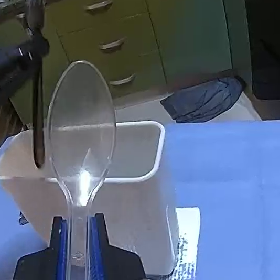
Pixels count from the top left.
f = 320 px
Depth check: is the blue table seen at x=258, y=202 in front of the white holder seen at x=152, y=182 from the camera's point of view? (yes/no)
no

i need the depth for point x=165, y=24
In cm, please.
157.5 centimeters

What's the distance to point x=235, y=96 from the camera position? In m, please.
1.730 meters

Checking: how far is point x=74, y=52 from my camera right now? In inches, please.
63.3 inches

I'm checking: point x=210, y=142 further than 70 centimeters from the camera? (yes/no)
no

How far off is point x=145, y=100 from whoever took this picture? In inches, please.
73.6 inches

